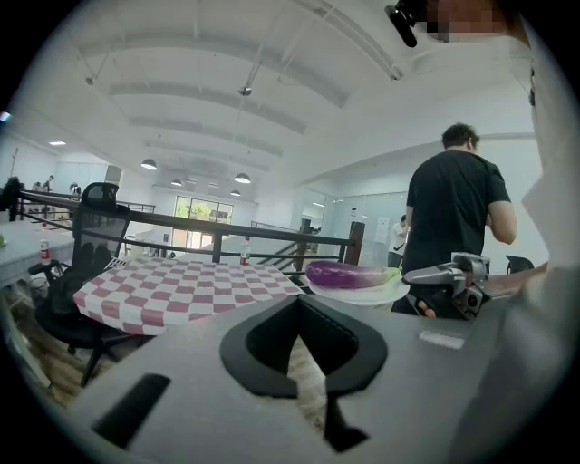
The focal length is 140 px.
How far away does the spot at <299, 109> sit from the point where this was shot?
2.7 metres
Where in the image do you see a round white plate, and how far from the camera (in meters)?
<362, 296>, 0.2 metres
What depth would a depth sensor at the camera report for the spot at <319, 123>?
2.8 metres
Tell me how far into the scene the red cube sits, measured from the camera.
There isn't a red cube in this view.
